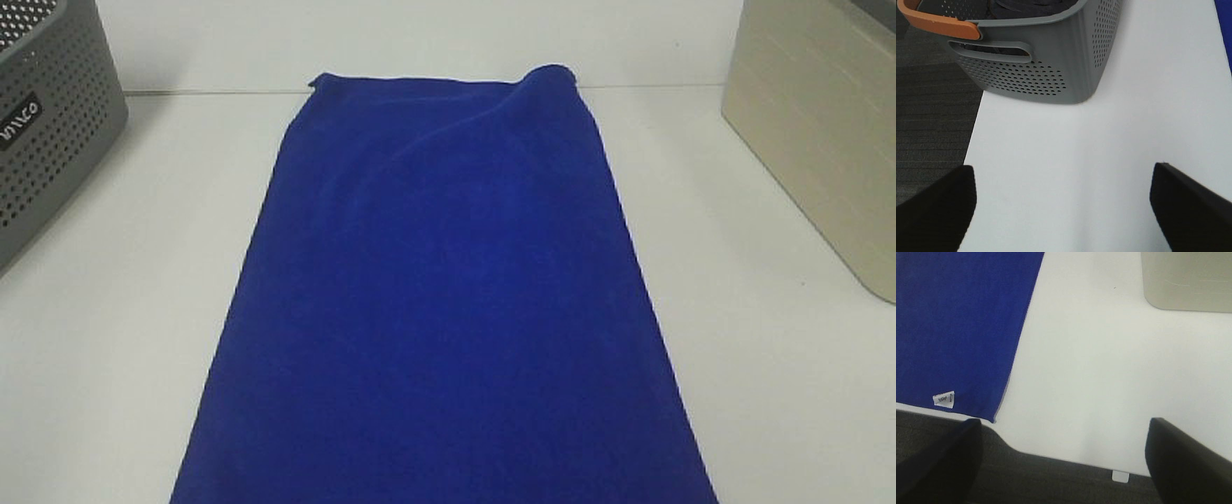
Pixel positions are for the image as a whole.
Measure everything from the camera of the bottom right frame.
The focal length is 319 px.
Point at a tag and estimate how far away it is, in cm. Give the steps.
Location: (943, 399)
Endpoints: (932, 399), (954, 399)
Size in pixels = 954 − 932 = 22 px
Physical size ≈ 2.0 cm
Distance = focal length × physical size ÷ size in pixels = 319 × 2.0 ÷ 22 = 29.0 cm
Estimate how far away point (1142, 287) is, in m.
0.33
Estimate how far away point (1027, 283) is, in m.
0.34
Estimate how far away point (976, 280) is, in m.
0.34
